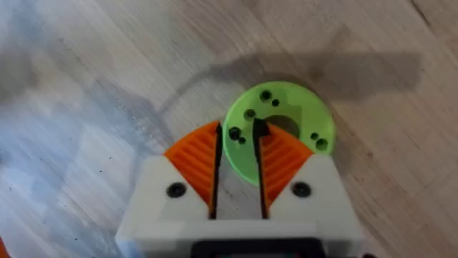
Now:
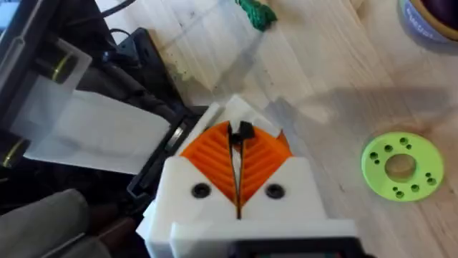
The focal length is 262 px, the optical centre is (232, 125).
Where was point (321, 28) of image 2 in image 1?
out of view
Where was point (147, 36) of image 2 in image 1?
out of view
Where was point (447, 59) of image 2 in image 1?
out of view
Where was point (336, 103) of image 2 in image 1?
[179, 61]
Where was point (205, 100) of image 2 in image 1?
out of view
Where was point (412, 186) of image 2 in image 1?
hidden
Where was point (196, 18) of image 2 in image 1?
out of view
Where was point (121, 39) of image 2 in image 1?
out of view
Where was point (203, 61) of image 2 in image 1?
out of view
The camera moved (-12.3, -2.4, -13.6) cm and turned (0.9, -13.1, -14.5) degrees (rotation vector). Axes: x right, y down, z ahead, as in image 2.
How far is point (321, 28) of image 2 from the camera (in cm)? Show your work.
Match in image 1: out of view, so can't triangulate
Depth by eye ≈ 36.2 cm
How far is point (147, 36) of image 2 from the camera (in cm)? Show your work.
Match in image 1: out of view, so can't triangulate
Depth by eye ≈ 45.1 cm
